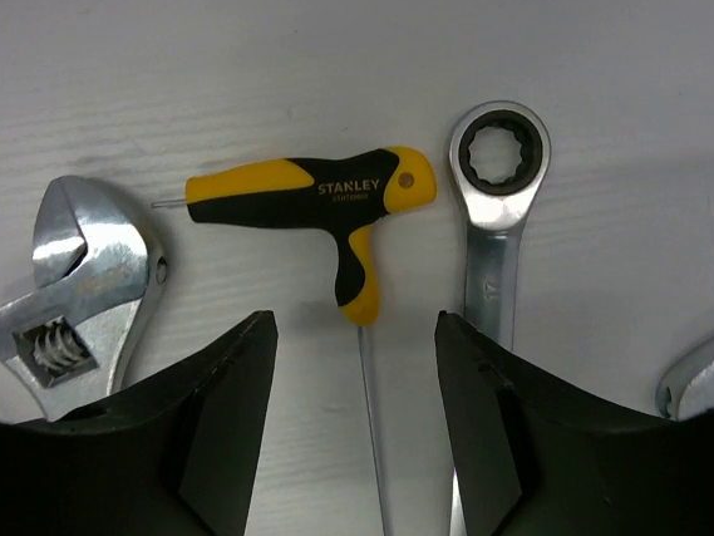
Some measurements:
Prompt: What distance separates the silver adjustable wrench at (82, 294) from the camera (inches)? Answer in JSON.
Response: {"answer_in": 6.2}

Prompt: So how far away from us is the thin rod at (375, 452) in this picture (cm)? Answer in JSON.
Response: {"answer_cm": 17.6}

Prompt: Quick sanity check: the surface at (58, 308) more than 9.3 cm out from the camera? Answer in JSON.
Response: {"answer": true}

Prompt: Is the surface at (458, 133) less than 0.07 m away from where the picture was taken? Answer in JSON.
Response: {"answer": false}

